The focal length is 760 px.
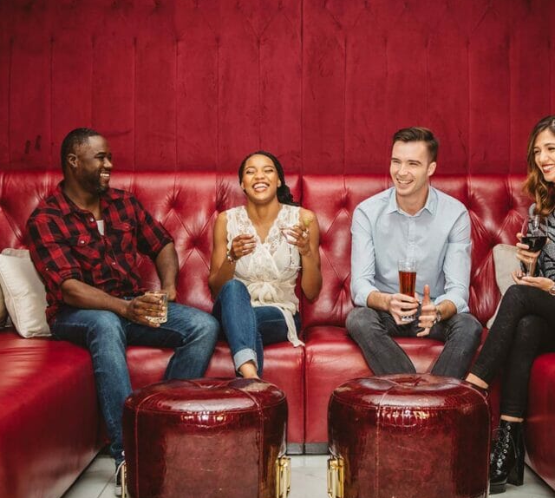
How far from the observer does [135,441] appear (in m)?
2.01

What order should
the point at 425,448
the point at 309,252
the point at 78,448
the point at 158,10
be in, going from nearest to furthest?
the point at 425,448
the point at 78,448
the point at 309,252
the point at 158,10

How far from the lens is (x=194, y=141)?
3.72 metres

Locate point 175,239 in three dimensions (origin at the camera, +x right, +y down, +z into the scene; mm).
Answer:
(-440, -40, 3292)

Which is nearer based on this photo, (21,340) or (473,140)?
(21,340)

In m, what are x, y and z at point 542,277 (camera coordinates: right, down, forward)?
(0.95, 0.10, 2.67)

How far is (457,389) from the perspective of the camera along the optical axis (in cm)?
206

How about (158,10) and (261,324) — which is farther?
(158,10)

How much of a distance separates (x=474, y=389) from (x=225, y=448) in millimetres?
708

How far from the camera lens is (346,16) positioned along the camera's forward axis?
12.0 feet

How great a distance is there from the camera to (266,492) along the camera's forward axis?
200 centimetres

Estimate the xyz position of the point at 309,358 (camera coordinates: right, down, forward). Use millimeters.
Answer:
(116, 402, 2778)

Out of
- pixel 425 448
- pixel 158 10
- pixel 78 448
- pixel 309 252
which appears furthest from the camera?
pixel 158 10

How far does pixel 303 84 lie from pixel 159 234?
109 cm

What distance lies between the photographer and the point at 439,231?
3.01 metres

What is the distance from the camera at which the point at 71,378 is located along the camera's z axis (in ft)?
7.73

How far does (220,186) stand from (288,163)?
509 millimetres

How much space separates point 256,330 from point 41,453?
0.91 m

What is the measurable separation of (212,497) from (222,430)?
0.17m

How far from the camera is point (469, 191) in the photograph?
331 centimetres

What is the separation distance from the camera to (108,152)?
3066mm

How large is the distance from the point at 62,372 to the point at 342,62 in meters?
2.11

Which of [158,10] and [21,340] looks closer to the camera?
[21,340]
